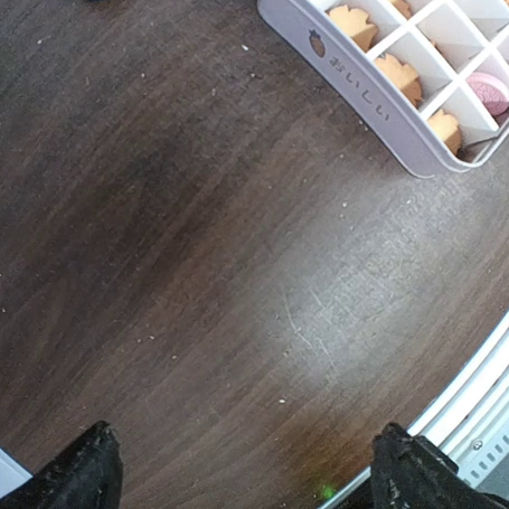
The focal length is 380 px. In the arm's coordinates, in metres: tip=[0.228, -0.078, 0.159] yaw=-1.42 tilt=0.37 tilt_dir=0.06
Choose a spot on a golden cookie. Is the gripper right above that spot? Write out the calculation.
Golden cookie: pixel (350, 21)
Where the gripper would land: (238, 319)
Gap right in the picture ≈ 0.070 m
Gap up in the picture ≈ 0.192 m
Picture right, in the arm's axes = (cos(yaw), sin(yaw)) = (cos(-1.42), sin(-1.42)) = (0.150, -0.989)
Picture up, in the arm's axes = (-sin(yaw), cos(yaw)) = (0.989, 0.150)
Move = gap right × picture right + gap up × picture up = 0.070 × (0.150, -0.989) + 0.192 × (0.989, 0.150) = (0.200, -0.040) m
Goal = tip + move = (0.228, -0.078) + (0.200, -0.040) = (0.428, -0.118) m
Distance to move = √(0.200² + (-0.040)²) = 0.204 m
Lined up (within 0.02 m)? 0.204 ≥ 0.02, so no
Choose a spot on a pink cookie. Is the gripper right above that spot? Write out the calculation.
Pink cookie: pixel (487, 86)
Where the gripper would land: (238, 319)
Gap right in the picture ≈ 0.162 m
Gap up in the picture ≈ 0.156 m
Picture right, in the arm's axes = (cos(yaw), sin(yaw)) = (cos(-1.42), sin(-1.42)) = (0.150, -0.989)
Picture up, in the arm's axes = (-sin(yaw), cos(yaw)) = (0.989, 0.150)
Move = gap right × picture right + gap up × picture up = 0.162 × (0.150, -0.989) + 0.156 × (0.989, 0.150) = (0.179, -0.137) m
Goal = tip + move = (0.228, -0.078) + (0.179, -0.137) = (0.407, -0.215) m
Distance to move = √(0.179² + (-0.137)²) = 0.225 m
Lined up (within 0.02 m)? 0.225 ≥ 0.02, so no
